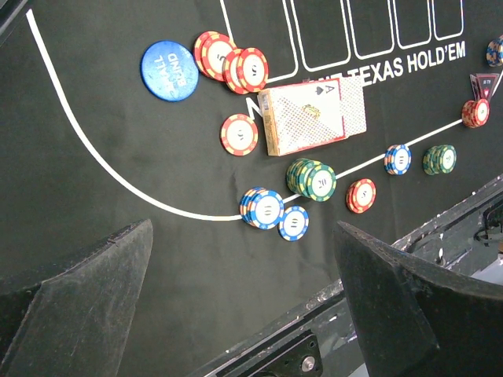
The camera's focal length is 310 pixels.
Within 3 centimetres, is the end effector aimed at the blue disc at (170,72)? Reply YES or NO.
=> NO
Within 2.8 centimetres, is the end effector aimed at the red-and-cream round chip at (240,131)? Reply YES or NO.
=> NO
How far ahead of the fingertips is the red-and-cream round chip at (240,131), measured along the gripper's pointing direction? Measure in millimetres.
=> 153
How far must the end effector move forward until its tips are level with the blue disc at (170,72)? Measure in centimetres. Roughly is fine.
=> 16
